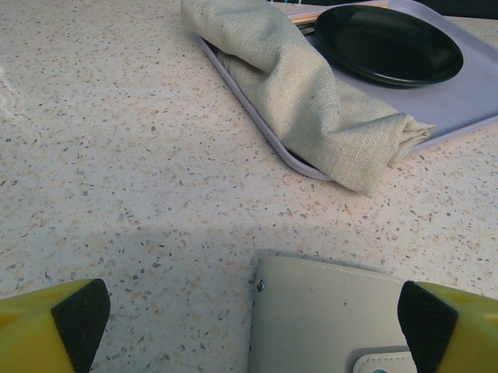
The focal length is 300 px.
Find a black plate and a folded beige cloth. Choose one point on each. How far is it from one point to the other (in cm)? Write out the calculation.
Black plate: at (389, 43), depth ≈ 33.0 cm
Folded beige cloth: at (311, 102), depth ≈ 20.6 cm
Gap across the image ≈ 15.0 cm
Depth gap = 33.0 - 20.6 = 12.4 cm
Distance = √(gap across the image² + depth gap²) = √(15.0² + 12.4²) = 19.5 cm
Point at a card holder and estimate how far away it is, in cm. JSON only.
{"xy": [327, 318], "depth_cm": 15.8}
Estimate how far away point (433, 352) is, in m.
0.076
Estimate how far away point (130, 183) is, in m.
0.199
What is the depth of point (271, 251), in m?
0.179
